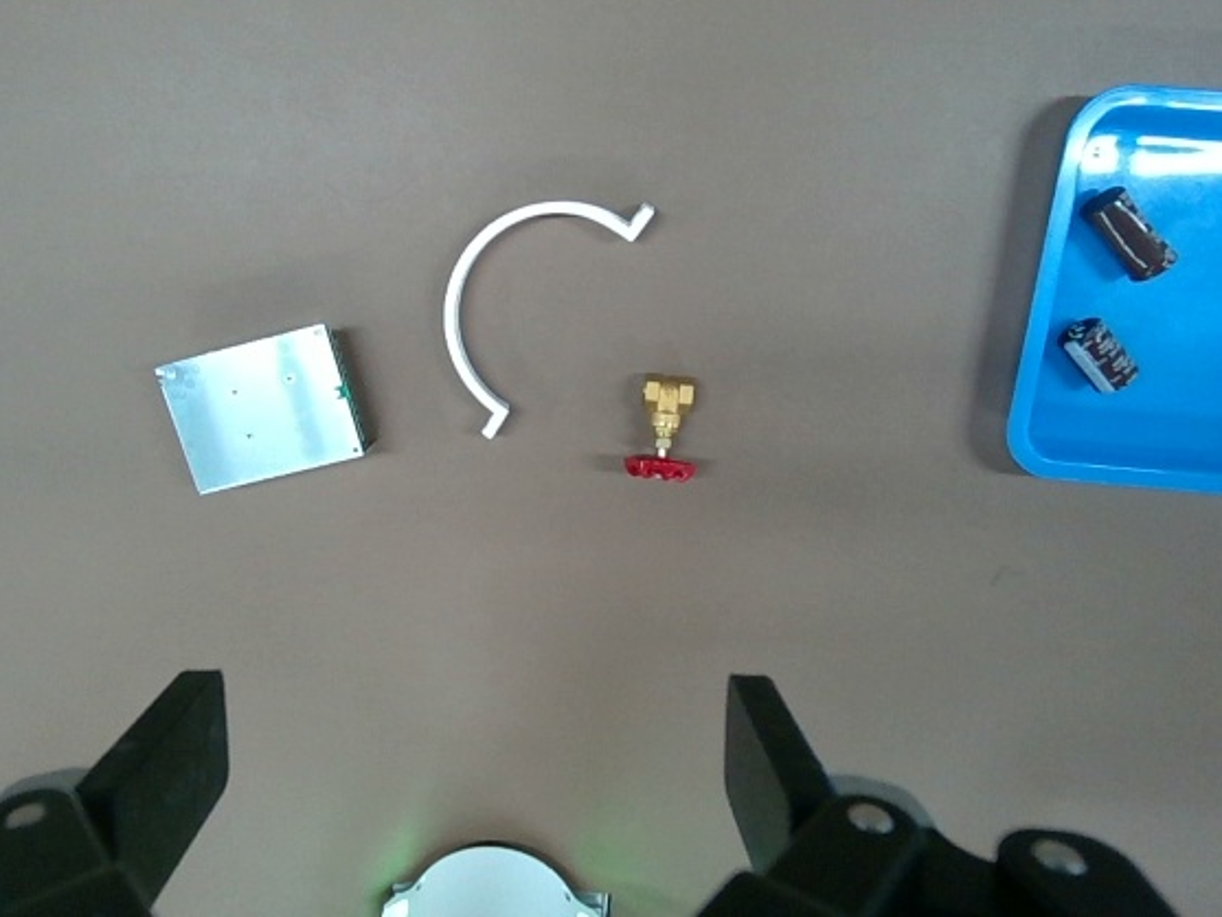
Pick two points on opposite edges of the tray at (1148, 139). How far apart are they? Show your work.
True size ≈ 26.5 cm
Opposite edges: (1115, 91), (1115, 483)
Size in pixels = 483 - 91 = 392 px
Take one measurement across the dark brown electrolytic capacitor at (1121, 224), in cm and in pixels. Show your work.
True size ≈ 6.5 cm
Opposite edges: (1098, 195), (1160, 272)
Size in pixels = √((1160 - 1098)² + (272 - 195)²) = 99 px
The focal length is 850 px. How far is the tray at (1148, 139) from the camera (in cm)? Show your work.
Distance from the camera = focal length × true size / size in pixels = 850 × 26.5 / 392 = 57.5 cm
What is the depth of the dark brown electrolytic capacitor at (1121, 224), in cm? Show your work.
Distance from the camera = focal length × true size / size in pixels = 850 × 6.5 / 99 = 55.8 cm
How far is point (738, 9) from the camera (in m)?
0.570
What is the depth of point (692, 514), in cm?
64.7
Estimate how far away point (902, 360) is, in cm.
61.4
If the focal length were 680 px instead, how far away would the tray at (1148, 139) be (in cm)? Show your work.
Distance from the camera = focal length × true size / size in pixels = 680 × 26.5 / 392 = 46.0 cm
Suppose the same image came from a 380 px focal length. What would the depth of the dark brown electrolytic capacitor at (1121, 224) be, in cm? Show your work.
Distance from the camera = focal length × true size / size in pixels = 380 × 6.5 / 99 = 24.9 cm
